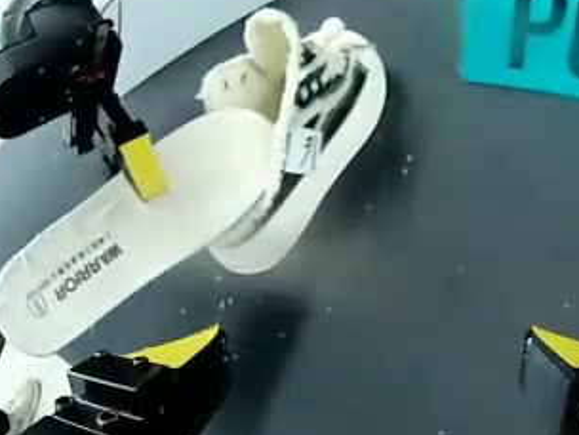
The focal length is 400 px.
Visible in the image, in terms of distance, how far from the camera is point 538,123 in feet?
1.017

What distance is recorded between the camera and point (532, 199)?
0.273 metres

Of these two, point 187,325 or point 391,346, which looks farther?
point 187,325

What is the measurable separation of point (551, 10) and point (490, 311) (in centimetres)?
25.7

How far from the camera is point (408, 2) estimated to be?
1.583 ft

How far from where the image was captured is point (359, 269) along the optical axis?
0.943ft

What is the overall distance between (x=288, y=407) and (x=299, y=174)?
16.5 centimetres

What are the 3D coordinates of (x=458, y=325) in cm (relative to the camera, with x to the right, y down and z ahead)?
(10.8, 7.3, 24.2)

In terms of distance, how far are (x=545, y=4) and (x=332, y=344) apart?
324 mm

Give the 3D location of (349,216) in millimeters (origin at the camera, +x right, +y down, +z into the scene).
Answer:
(47, -1, 315)

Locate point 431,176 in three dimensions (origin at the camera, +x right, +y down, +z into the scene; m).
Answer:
(0.115, -0.033, 0.313)

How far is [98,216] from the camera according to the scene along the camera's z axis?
0.234 m

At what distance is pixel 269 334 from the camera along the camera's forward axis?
280 mm

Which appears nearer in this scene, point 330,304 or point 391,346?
point 391,346

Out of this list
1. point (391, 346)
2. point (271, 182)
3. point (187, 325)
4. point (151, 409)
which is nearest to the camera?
point (151, 409)

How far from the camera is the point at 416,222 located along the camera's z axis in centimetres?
29.4

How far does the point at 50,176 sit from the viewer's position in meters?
0.489

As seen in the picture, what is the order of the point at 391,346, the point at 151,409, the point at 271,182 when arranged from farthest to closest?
the point at 271,182
the point at 391,346
the point at 151,409

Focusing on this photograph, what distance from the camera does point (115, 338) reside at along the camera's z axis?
0.317 m

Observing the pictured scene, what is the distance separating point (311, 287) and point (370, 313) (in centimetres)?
4.8

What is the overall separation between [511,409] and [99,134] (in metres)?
0.334

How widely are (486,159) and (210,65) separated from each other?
377 mm

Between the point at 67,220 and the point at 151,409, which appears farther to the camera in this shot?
the point at 67,220
